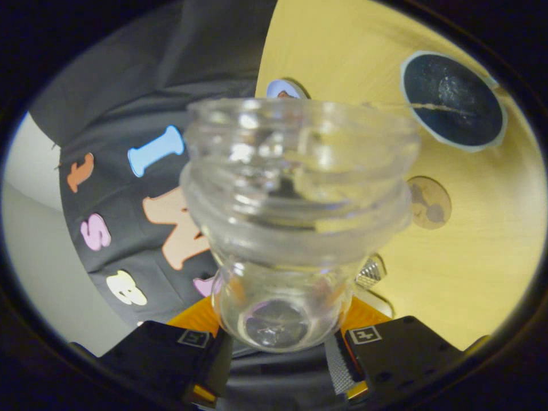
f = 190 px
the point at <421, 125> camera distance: 0.158 m
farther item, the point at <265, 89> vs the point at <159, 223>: The point at <159, 223>
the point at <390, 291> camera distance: 0.355 m
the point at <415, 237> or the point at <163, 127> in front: The point at <415, 237>
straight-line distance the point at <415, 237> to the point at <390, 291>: 0.219 m
